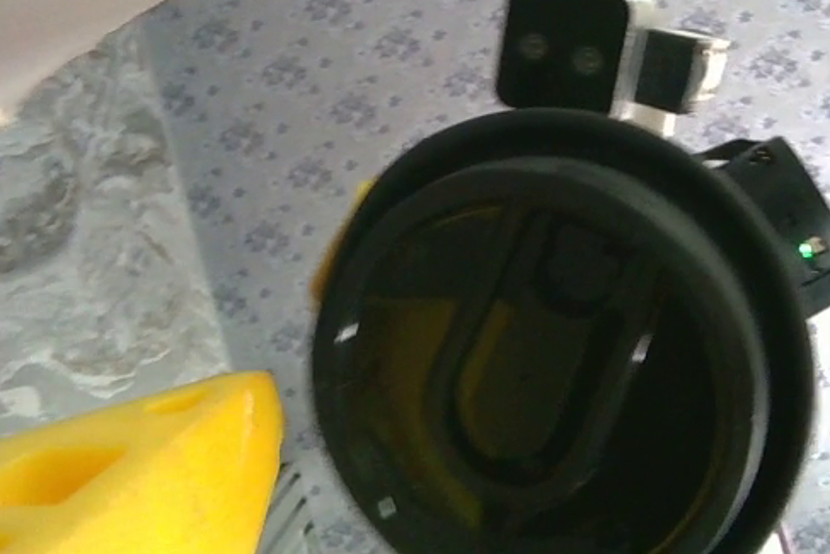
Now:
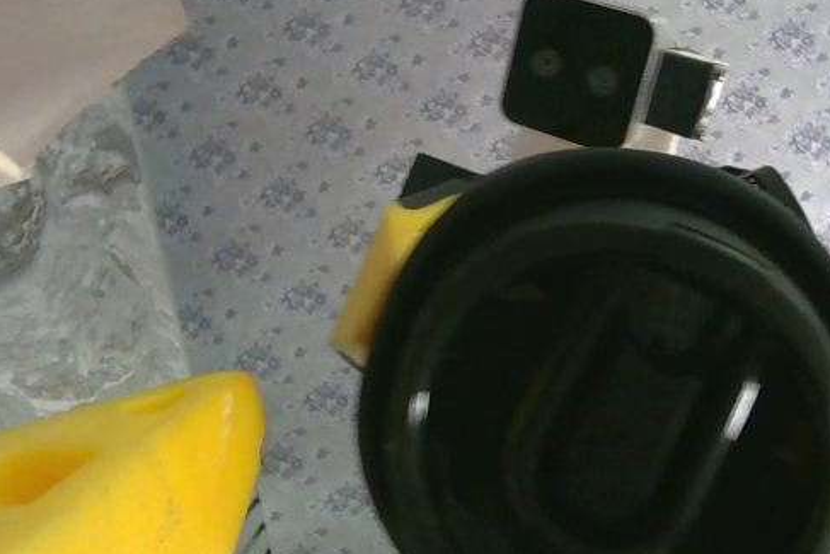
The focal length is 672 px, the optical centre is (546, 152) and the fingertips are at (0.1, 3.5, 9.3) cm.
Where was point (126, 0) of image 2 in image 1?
out of view
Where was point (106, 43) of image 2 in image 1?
[103, 1]
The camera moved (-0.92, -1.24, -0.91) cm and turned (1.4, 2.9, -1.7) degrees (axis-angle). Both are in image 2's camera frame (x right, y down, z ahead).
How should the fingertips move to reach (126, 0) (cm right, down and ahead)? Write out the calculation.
In image 1: out of view, so can't triangulate
Depth ≈ 22.8 cm
Right of the camera ≈ -14.5 cm
Down from the camera ≈ -5.2 cm
Offset = (right, down, depth) - fingertips = (-14.5, -5.2, 22.8) - (0.1, 3.5, 9.3) = (-14.6, -8.7, 13.5) cm
Is that point where the fingertips would close? no
